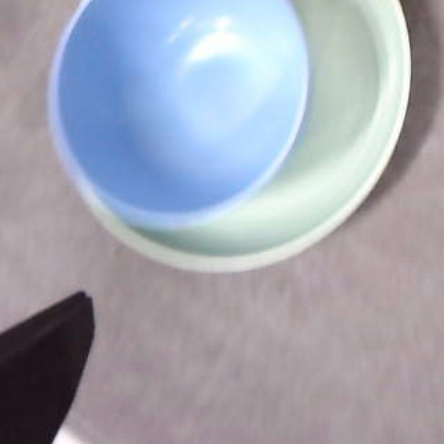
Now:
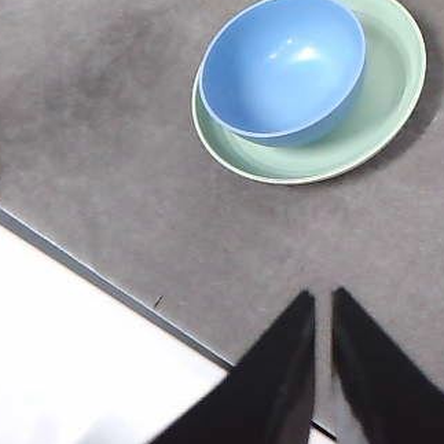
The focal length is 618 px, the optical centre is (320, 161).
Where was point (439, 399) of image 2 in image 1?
on the gripper
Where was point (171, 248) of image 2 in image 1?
hidden
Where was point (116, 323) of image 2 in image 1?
hidden
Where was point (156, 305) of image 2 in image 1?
hidden
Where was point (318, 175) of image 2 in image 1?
[251, 254]
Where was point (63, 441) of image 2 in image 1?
out of view
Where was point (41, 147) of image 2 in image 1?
out of view
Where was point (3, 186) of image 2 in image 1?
out of view
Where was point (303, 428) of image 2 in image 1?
on the gripper
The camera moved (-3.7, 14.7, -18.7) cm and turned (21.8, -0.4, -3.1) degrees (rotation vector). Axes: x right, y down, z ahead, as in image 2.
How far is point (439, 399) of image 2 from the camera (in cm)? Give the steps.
Match in image 1: it moves with the camera, so can't triangulate
Depth by eye ≈ 8.2 cm
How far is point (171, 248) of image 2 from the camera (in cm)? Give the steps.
Match in image 1: hidden, so can't triangulate
Depth by eye ≈ 49.0 cm
